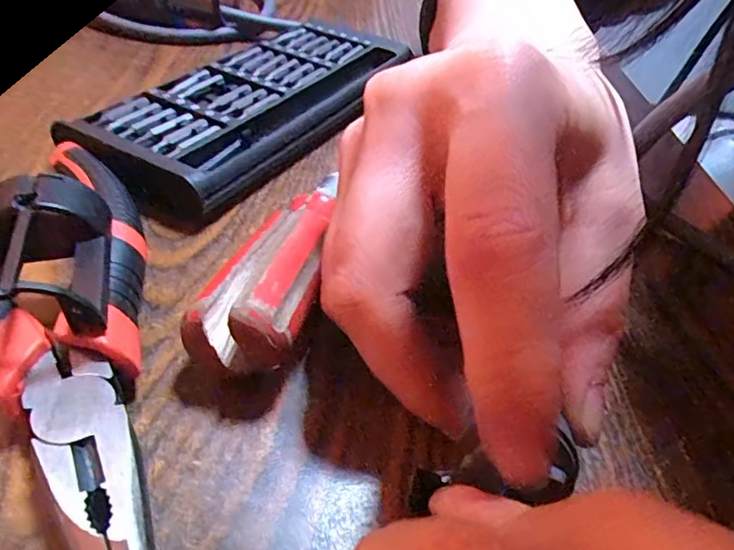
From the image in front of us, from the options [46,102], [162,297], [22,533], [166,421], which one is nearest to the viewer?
[22,533]

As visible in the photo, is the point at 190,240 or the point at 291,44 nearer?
the point at 190,240

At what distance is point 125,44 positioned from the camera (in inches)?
10.97

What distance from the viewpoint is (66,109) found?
297 mm

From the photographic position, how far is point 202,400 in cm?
13.4

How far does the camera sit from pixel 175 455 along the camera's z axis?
124 mm

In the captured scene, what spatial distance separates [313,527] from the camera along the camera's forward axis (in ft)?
0.38

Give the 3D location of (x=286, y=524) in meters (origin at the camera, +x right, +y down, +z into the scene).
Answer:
(-0.016, 0.051, 0.115)

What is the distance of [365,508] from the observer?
0.386ft

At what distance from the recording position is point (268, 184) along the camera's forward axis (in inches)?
7.91

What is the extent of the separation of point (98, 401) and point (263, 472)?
37mm

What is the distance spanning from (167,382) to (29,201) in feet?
0.17

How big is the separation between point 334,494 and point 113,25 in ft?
0.86

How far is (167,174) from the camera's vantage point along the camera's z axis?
0.17 meters

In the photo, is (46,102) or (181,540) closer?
(181,540)

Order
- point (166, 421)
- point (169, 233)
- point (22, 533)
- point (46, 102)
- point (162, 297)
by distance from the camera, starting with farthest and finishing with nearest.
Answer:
point (46, 102) > point (169, 233) > point (162, 297) > point (166, 421) > point (22, 533)

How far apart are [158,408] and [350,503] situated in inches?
1.96

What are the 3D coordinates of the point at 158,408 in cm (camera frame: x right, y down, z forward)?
(-4.8, 3.1, 13.2)

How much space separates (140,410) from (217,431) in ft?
0.06

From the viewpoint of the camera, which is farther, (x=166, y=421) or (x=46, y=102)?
(x=46, y=102)

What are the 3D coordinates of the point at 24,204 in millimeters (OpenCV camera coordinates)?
(-78, -16, 129)

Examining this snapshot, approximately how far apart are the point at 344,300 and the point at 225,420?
0.04 m

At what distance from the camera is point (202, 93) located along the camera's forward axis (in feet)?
0.73
